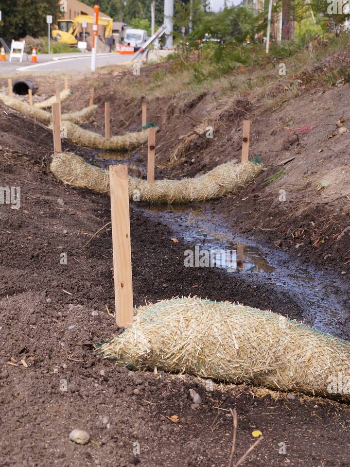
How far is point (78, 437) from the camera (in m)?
2.924
